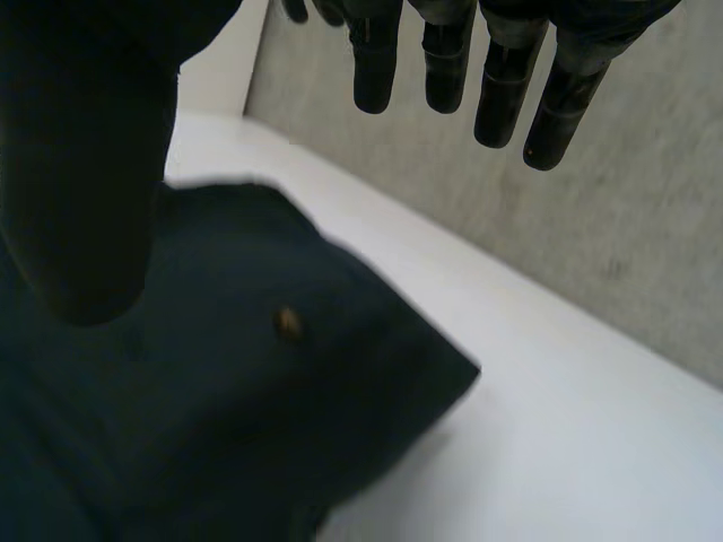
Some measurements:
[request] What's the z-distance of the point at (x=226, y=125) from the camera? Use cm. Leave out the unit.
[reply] 88.8
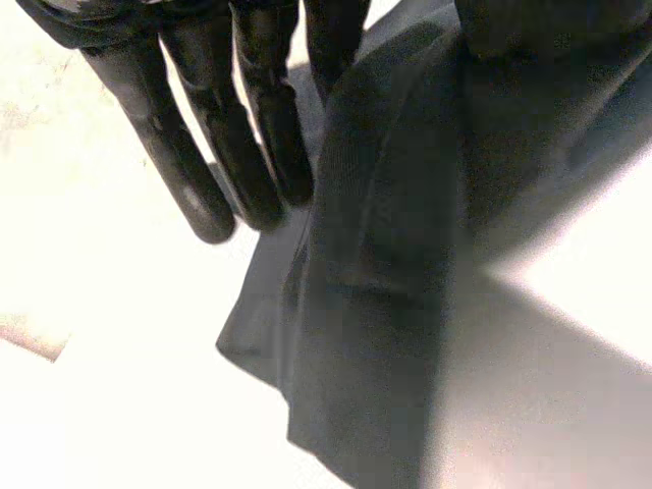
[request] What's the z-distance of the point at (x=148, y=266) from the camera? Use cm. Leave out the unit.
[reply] 65.6
